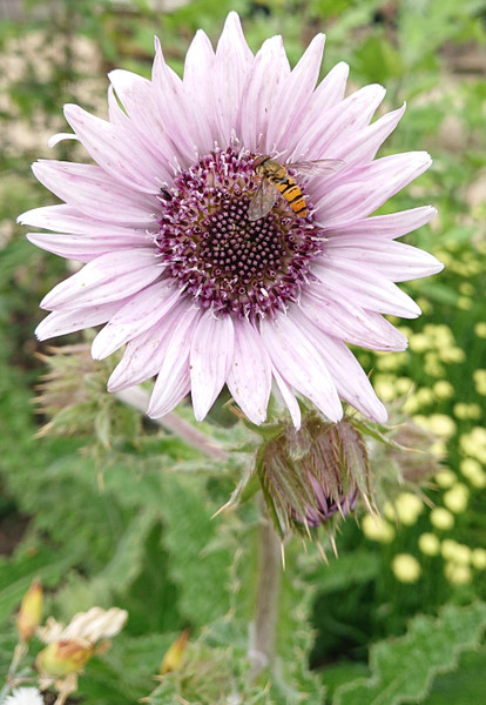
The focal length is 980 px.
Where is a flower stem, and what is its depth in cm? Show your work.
Location: (265, 601)
Edge pixels: (254, 678), (268, 518)
Apparent span = √((268 − 254)² + (678 − 518)²) = 161 px
Actual span ≈ 3.1 cm
Distance = focal length × actual span / apparent span = 980 × 3.1 / 161 = 18.9 cm
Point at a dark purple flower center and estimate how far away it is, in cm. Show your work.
Location: (233, 239)
Edge pixels: (176, 175), (289, 301)
Apparent span = √((289 − 176)² + (301 − 175)²) = 169 px
Actual span ≈ 2.9 cm
Distance = focal length × actual span / apparent span = 980 × 2.9 / 169 = 16.8 cm
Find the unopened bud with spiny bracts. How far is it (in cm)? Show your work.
Location: (314, 472)
Edge pixels: (269, 511), (359, 432)
Apparent span = √((359 − 269)² + (511 − 432)²) = 120 px
Actual span ≈ 1.8 cm
Distance = focal length × actual span / apparent span = 980 × 1.8 / 120 = 14.7 cm
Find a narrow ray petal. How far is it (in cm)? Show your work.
Location: (230, 74)
Edge pixels: (224, 140), (235, 12)
Apparent span = √((235 − 224)² + (140 − 12)²) = 128 px
Actual span ≈ 1.9 cm
Distance = focal length × actual span / apparent span = 980 × 1.9 / 128 = 14.5 cm
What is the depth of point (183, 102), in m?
0.149
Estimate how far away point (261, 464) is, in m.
0.146
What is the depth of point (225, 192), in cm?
16.9
